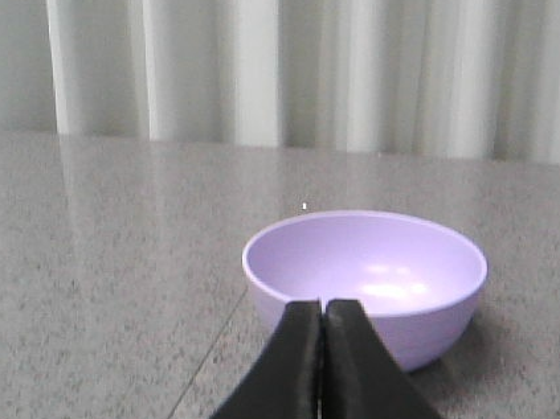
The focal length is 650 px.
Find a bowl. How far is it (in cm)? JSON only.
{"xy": [415, 274], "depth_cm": 40.5}
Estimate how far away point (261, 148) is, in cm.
80.7
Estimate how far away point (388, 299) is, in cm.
40.4
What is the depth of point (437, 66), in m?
0.777
